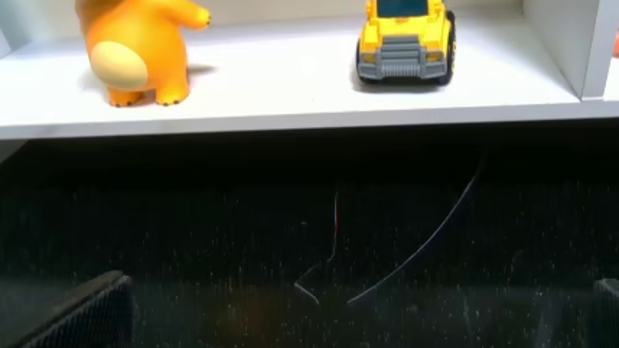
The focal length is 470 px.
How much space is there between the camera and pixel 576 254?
29.7 centimetres

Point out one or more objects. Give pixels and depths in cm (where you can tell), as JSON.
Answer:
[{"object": "yellow truck", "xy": [407, 20], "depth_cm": 28.5}, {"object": "thin cable", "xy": [414, 250]}]

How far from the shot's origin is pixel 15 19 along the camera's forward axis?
0.517 m

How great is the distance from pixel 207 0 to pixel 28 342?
0.449 metres

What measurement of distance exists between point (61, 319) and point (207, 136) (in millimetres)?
427

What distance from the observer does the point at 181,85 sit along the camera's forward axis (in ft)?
1.118

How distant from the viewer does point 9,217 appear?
1.406ft

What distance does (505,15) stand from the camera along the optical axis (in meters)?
0.398

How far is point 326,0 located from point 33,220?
333mm

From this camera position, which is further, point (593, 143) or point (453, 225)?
point (593, 143)

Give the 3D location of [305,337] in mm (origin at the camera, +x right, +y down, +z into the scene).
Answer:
(-2, 96, 278)

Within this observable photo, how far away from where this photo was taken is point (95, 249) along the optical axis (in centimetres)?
37.3

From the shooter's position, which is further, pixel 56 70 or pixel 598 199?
pixel 56 70

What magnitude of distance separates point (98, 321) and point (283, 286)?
23.0 cm

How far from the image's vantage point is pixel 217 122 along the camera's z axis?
0.319 meters

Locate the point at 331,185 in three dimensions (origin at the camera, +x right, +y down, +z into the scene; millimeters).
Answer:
(19, 10, 399)

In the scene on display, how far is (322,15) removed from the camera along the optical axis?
46.0 cm

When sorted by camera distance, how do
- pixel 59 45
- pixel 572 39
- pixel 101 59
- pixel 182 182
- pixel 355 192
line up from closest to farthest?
pixel 572 39 → pixel 101 59 → pixel 355 192 → pixel 182 182 → pixel 59 45
